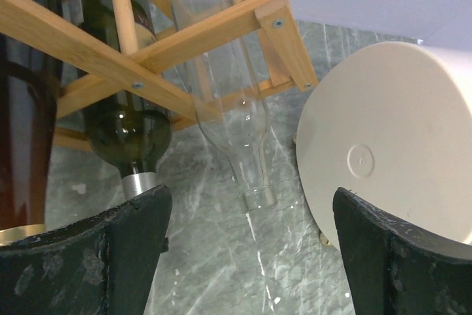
**Assuming the lens faces north, is the dark labelled bottle at column 23, row 70 west or east of the green wine bottle at column 127, row 125?**
west

**Which gripper side, right or left, should face the dark labelled bottle at column 23, row 70 for a sideways push, as the camera sees it?**
left

**After a quarter turn to the right, which edge would the green wine bottle at column 127, row 125 be closer to, the bottom or top?**
top

